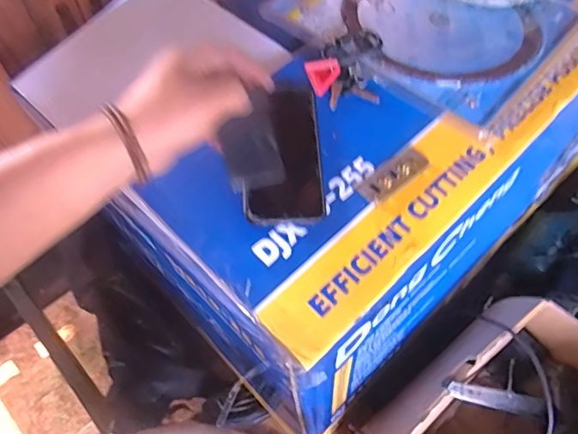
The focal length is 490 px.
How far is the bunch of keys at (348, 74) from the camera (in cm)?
55.3
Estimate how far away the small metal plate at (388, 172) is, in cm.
49.1
